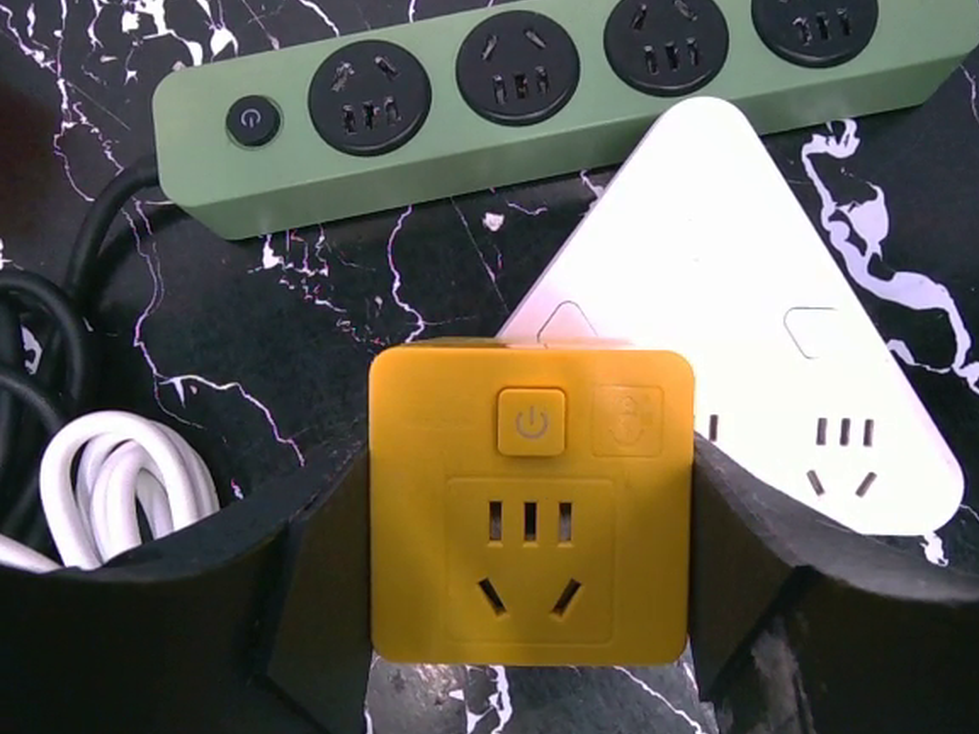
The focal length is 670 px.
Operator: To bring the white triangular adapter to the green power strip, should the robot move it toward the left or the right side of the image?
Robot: left
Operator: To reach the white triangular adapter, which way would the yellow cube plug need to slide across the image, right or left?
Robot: right
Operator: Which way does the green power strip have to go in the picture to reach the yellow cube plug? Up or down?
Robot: down
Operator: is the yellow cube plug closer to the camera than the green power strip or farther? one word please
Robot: closer
